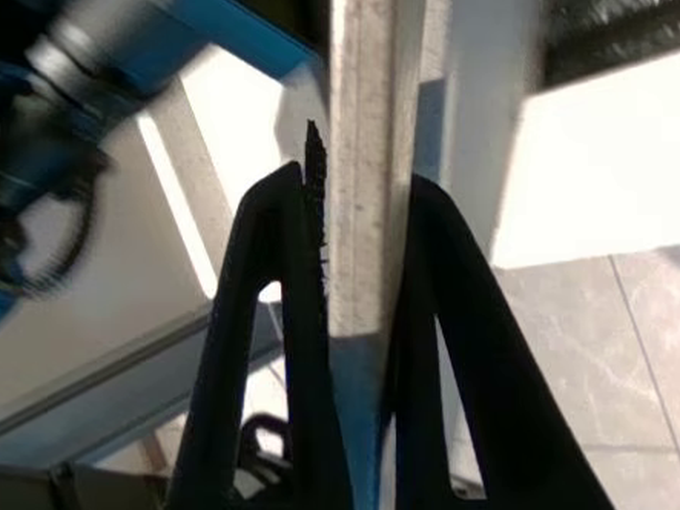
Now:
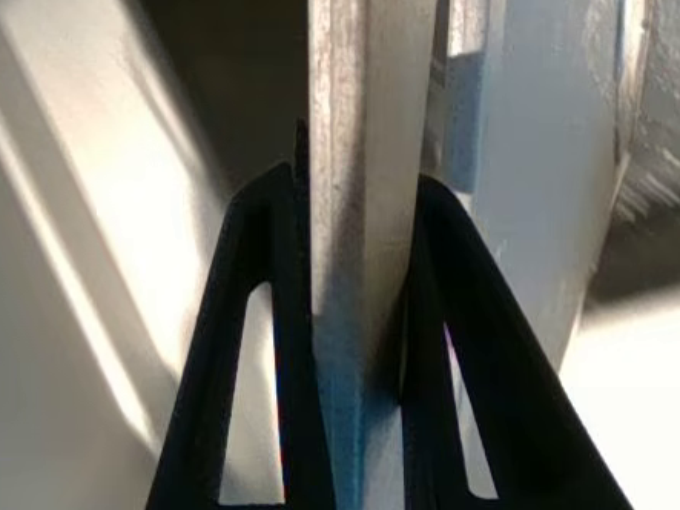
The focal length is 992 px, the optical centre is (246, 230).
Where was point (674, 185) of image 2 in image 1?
out of view
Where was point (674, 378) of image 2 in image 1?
out of view
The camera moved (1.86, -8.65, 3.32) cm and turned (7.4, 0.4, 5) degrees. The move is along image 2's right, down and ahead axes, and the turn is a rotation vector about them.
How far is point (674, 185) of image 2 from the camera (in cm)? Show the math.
Same point in image 1: out of view, so can't triangulate
Depth ≈ 63.2 cm
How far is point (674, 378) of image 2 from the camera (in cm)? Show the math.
Same point in image 1: out of view, so can't triangulate
Depth ≈ 50.2 cm
